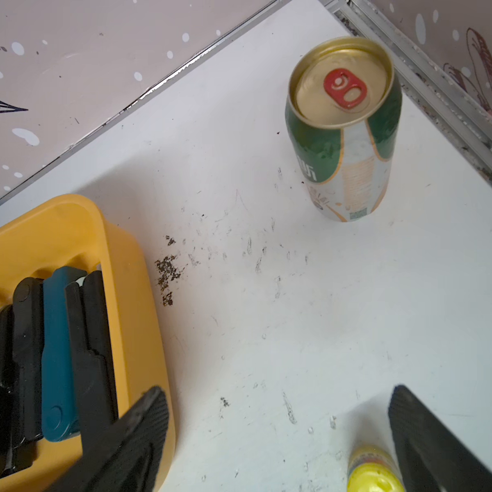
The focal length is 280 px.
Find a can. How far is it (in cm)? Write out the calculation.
Location: (344, 101)
Endpoints: (286, 120), (395, 135)
Span in pixels = sqrt((395 - 286)^2 + (135 - 120)^2) = 110 px
Physical span: about 6.0 cm
Distance = focal length * physical span / span in pixels = 280 * 6.0 / 110 = 15.3 cm
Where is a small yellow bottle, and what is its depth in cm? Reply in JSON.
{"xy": [374, 474], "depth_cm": 16.1}
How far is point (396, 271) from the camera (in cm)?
22.1
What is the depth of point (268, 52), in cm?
32.2
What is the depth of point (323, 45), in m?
0.151
